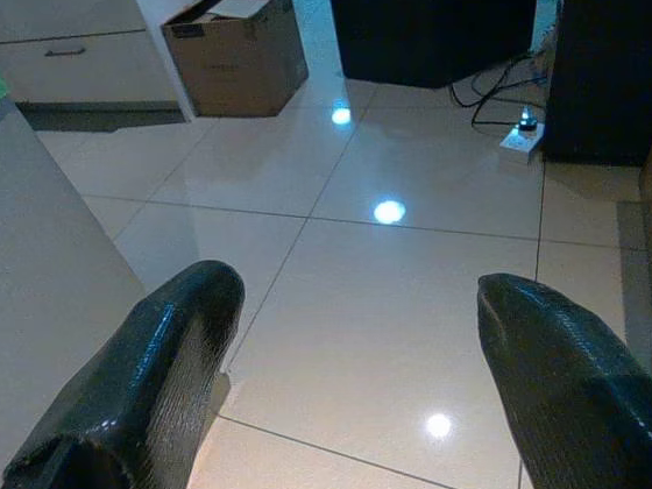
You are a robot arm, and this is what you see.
what depth is the spot at [317, 390] at
A rough figure will do.

About 34 inches.

Find the depth of the spot at [567, 269]. A rough figure will do.

About 36 inches.

Camera-wise, the spot at [267, 305] or the spot at [316, 213], which is closer?

The spot at [267, 305].

Is distance camera to the spot at [518, 304] smaller than 6.9 inches?

Yes.

How much is the distance from the spot at [567, 269] to the spot at [317, 390]? A rough figure will do.

About 21 inches.

Looking at this photo, what's the depth of the spot at [317, 266]? A rough figure will do.

About 41 inches.

Based on this photo, what's the distance between the spot at [212, 340] and the spot at [317, 266]? A rough figure will do.

About 38 inches.

Find the distance between the spot at [212, 340] and the camera. A rough figure will do.

About 3 inches.

